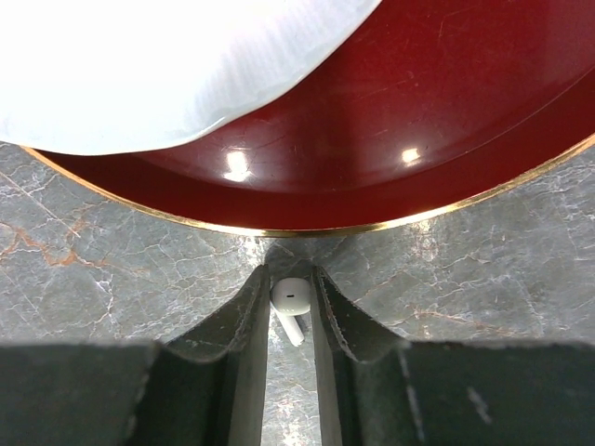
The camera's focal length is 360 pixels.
- Please estimate how far the red tray at 418,111 lies ahead of the gripper tips along its pointing axis.
- 32 mm.
- Exercise: find the lateral displacement from the fingertips to the red tray at 418,111.
- Right by 46 mm.
- How far off is the white earbud at 293,299 from the hand's fingertips?
- 11 mm.
